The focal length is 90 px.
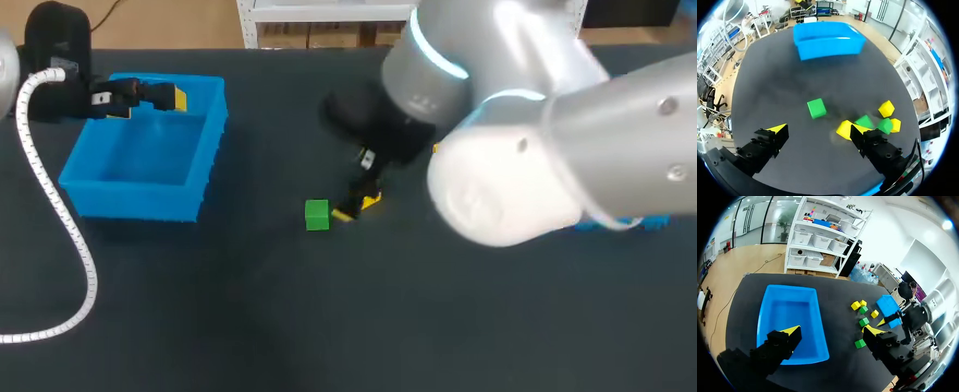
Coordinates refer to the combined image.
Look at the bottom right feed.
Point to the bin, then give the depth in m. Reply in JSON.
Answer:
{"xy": [789, 314], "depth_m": 0.266}

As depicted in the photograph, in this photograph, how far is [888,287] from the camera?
2.533m

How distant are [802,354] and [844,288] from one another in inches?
15.75

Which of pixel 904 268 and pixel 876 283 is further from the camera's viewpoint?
pixel 904 268

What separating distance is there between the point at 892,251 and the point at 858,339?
310.5cm

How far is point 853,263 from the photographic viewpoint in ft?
6.122

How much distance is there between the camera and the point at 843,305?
0.403m

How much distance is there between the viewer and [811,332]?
0.257 m

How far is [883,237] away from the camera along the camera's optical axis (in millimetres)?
1703

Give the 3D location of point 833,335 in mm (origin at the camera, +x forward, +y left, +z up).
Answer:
(282, -5, -142)

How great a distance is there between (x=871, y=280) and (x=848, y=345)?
70.50 inches

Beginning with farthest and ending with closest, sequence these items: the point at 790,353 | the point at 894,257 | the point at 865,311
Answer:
1. the point at 894,257
2. the point at 865,311
3. the point at 790,353

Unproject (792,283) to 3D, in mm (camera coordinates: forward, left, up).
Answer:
(364, 179, 56)

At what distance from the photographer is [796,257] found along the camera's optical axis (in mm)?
1320

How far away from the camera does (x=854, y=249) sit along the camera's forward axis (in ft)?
5.474

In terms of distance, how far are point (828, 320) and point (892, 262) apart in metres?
3.388

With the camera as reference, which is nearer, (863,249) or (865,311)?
(865,311)

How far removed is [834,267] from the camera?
75.81 inches
